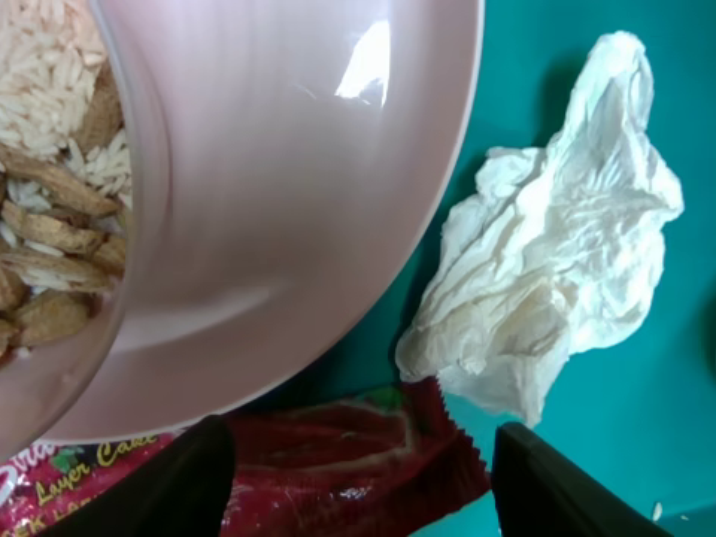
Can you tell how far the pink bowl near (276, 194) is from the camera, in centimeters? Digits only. 12.0
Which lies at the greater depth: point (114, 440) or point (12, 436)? point (114, 440)
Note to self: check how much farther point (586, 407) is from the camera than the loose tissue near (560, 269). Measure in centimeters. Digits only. 3.2
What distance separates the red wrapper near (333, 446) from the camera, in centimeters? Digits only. 11.0
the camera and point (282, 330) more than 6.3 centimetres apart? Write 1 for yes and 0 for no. 1
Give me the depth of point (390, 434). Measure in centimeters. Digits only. 11.1
